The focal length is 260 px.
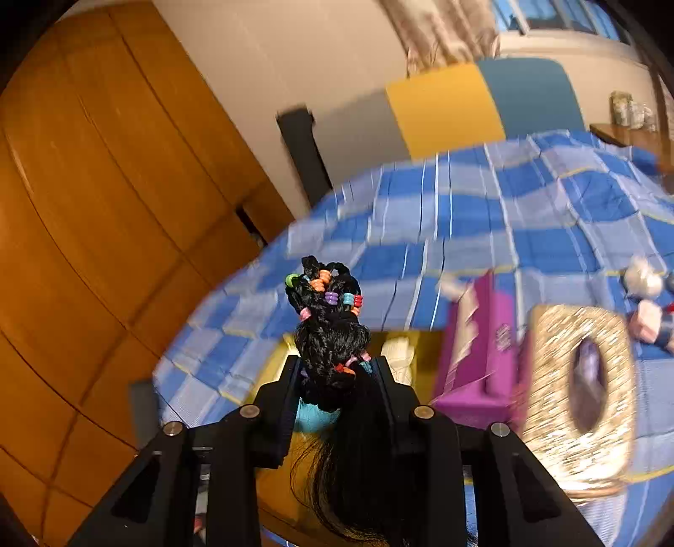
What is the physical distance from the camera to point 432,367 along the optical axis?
30.7cm

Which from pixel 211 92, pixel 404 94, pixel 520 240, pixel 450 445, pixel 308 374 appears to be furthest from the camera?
pixel 211 92

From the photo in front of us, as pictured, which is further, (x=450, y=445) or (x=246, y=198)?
(x=246, y=198)

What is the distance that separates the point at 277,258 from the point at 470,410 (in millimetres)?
793

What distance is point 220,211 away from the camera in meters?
1.14

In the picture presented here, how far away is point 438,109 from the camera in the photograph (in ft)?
2.25

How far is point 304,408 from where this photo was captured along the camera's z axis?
0.945ft

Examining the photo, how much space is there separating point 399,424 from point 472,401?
10.3 centimetres

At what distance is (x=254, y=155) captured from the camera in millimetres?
1331

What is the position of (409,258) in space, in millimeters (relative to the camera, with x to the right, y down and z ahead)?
(146, -70, 491)

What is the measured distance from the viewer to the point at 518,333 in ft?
0.90

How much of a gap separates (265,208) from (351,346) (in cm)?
142.8

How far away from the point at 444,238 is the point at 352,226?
0.28m

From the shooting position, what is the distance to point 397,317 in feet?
1.31

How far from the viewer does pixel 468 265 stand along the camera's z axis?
1.317 ft

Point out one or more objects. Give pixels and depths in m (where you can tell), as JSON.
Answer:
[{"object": "black braided hairpiece", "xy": [333, 319], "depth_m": 0.127}, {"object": "glittery gold tissue box", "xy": [577, 399]}, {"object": "tray", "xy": [279, 480], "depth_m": 0.278}]

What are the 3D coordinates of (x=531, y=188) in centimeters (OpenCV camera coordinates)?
(48.7, -26.2, 46.4)

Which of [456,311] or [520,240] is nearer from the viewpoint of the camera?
[456,311]
